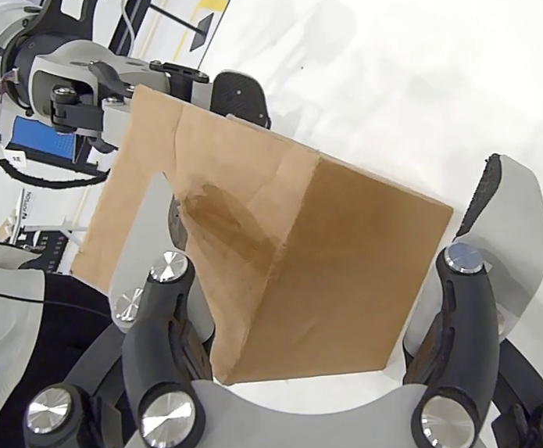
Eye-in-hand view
- Please report the distance between the lens and the surface at 58,0. (Unit: millimeters) Roughly is fine. Don't use digits.
- Two hundred thirty-seven millimetres.
- Please tell me the depth of the surface at 5,8 as seen from the camera. (Unit: millimeters) Roughly is fine. Don't use digits.
- Two hundred forty-four millimetres.
- Looking at this photo, what's the depth of the surface at 498,77 (millimeters)? Roughly is fine. Don't use digits.
- One hundred forty-five millimetres.
- How much distance separates the camera from the surface at 326,121 (millimeters)? Roughly is fine. Don't use digits.
- Two hundred forty-four millimetres.
- how far away is the surface at 378,10 from the camera in this shot
(Unit: millimeters) Roughly is fine. Don't use digits.
- Two hundred eighteen millimetres.
- How far does the camera sit from the surface at 388,403 (millimeters)? Roughly is fine. Don't use digits.
- Sixty-four millimetres.
- Tell me the distance from the viewpoint to the surface at 198,313. (Unit: millimeters) Roughly is fine. Don't use digits.
- Ninety-two millimetres.
